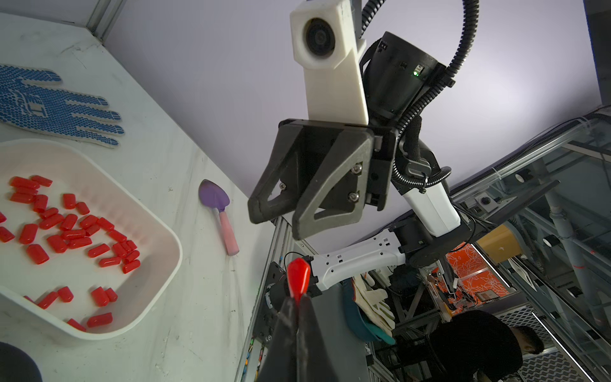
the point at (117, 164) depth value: 41.5 cm.
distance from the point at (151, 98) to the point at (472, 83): 87.5 cm.
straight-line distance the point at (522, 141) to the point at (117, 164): 103.6 cm.
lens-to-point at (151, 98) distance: 59.4 cm.
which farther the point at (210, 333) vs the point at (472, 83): The point at (472, 83).
